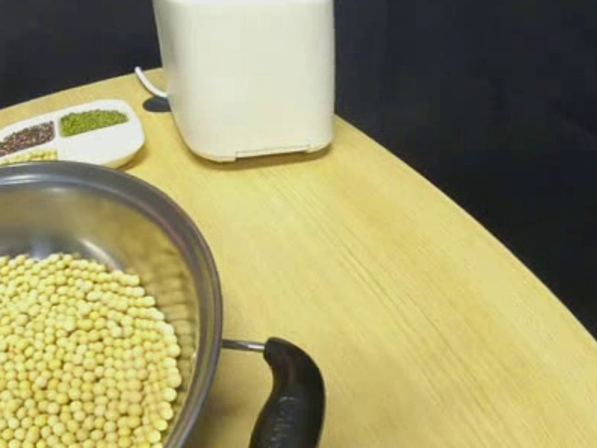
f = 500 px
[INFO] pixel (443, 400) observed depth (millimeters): 201
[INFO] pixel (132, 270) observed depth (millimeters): 220
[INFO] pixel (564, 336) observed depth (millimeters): 238
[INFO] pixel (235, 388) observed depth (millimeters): 203
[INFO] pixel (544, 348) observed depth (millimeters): 230
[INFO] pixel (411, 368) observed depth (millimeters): 216
